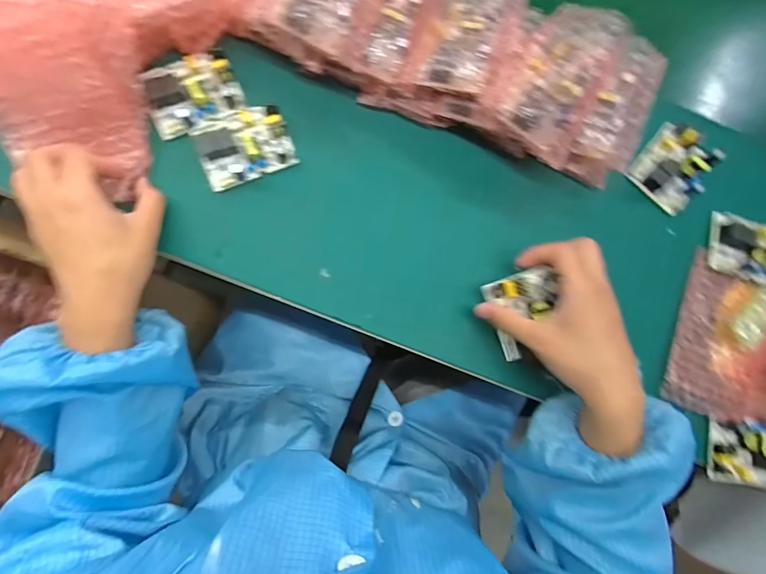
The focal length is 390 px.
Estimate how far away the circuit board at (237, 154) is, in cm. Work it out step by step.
Edges: (197, 158), (286, 126)
Physical size ≈ 8.5 cm
Size in the image = sqrt((286 - 197)^2 + (158 - 126)^2) = 95 px
Distance = focal length * physical size / size in the image = 390 * 8.5 / 95 = 34.9 cm
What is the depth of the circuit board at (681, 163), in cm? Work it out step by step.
Edges: (701, 133), (647, 197)
Physical size ≈ 8.6 cm
Size in the image = sqrt((701 - 647)^2 + (197 - 133)^2) = 84 px
Distance = focal length * physical size / size in the image = 390 * 8.6 / 84 = 39.9 cm
